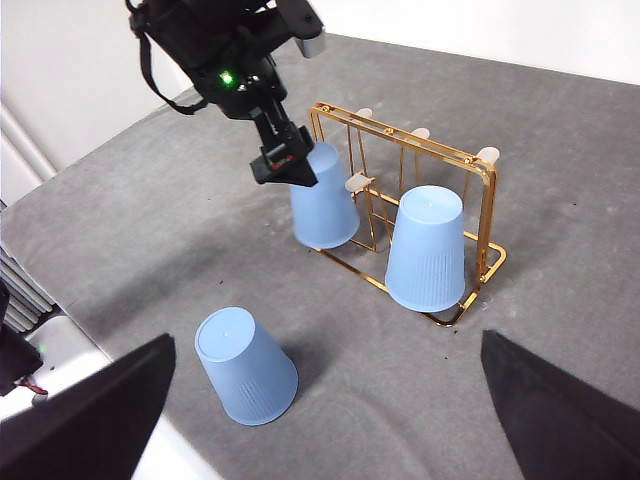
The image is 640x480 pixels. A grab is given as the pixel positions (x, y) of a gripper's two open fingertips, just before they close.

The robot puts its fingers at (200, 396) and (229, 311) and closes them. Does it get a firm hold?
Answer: Yes

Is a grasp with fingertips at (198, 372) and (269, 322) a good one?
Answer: Yes

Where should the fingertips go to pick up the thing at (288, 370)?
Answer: [[199, 384], [277, 326]]

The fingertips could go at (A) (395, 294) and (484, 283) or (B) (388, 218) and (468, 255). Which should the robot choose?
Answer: B

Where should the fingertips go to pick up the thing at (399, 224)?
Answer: [[383, 242], [476, 237]]

